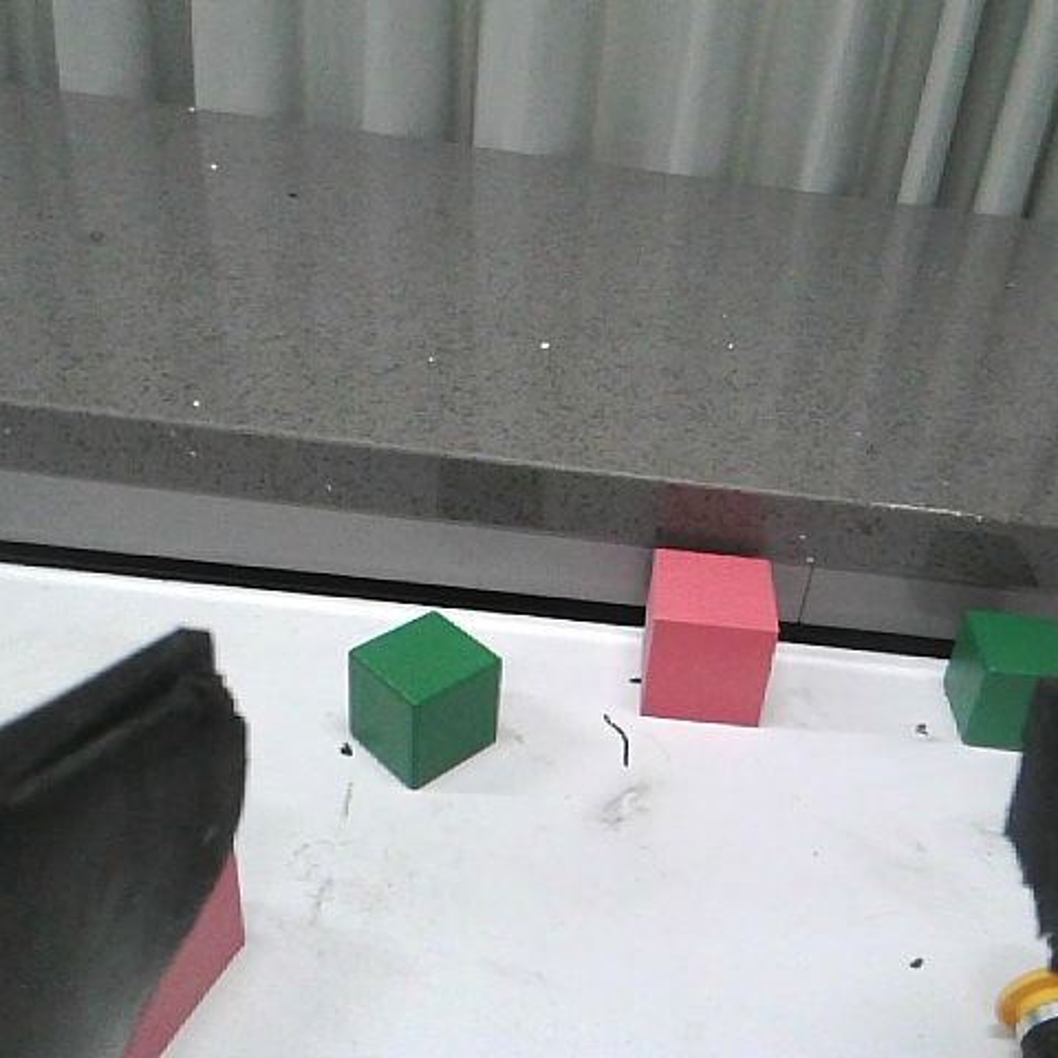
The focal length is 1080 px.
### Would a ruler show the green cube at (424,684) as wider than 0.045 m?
Yes

